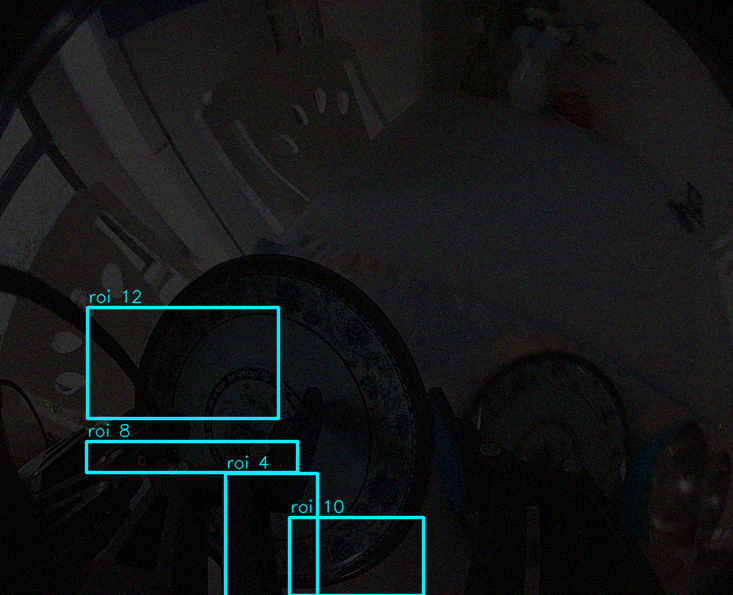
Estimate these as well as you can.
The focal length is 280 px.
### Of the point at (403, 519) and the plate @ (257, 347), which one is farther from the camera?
plate @ (257, 347)

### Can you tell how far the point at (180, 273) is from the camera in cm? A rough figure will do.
38

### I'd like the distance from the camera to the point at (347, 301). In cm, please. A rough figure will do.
13

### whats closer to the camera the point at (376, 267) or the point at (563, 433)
point at (563, 433)

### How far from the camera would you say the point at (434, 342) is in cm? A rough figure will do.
23

